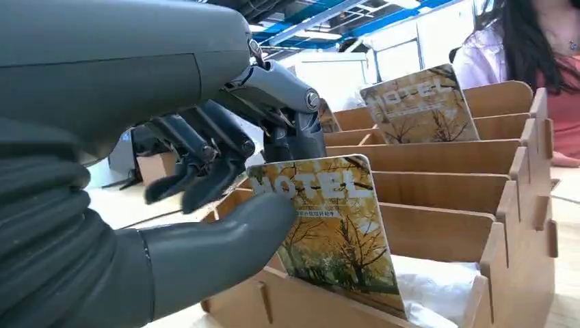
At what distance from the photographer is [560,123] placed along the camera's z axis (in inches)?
25.32

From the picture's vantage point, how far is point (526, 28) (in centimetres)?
64.3

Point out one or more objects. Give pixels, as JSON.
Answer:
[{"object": "card", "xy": [332, 229]}]
